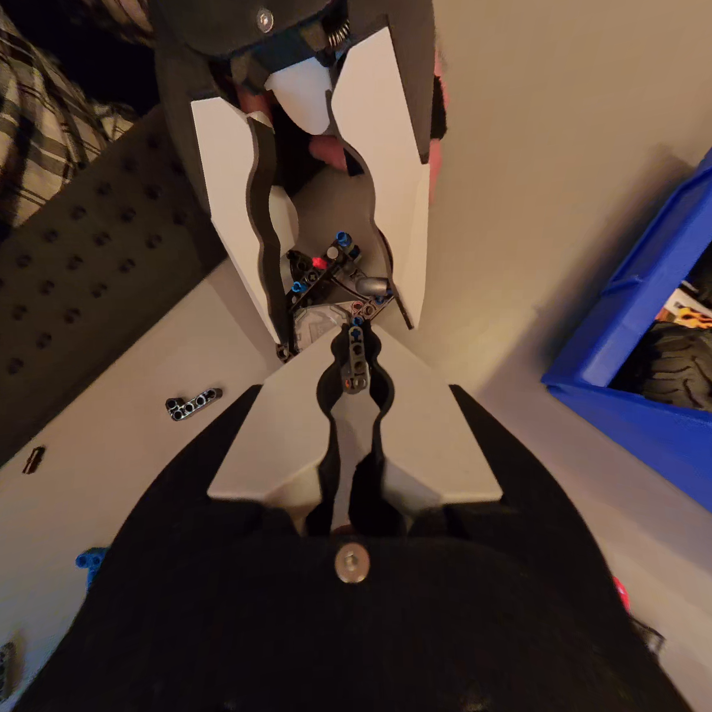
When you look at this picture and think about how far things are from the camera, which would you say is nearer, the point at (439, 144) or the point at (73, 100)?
Should be the point at (439, 144).

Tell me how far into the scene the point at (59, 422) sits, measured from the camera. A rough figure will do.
Its depth is about 8 inches.

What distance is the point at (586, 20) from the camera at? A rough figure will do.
Depth: 8 inches.

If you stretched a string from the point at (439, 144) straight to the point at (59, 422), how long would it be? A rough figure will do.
They're about 12 inches apart.

